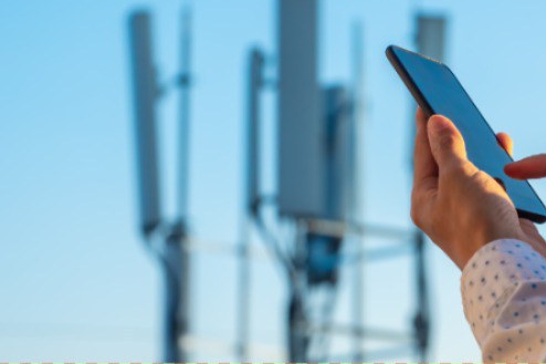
Is the point at (535, 284) at a shallower depth than the smartphone? Answer yes or no.
Answer: yes
is the point at (481, 228) further away than 200 cm from cam
Answer yes or no.
Answer: no
How far off is the point at (474, 229) from whoever took this picture in centimeters? Leave out the unit.
Answer: 100.3
How much distance lies between the smartphone @ (468, 121) and the point at (506, 252), point to point in centimeters? Leave out the unit.
Answer: 30.2
Give the 3D distance separating the point at (481, 228) and the point at (535, 284). I need it in centimeters. Leave out the unit.
Answer: 8.2
how far away is the point at (506, 252) from the camera in this shot
I need it in centimeters. Leave out the unit.
Answer: 95.7
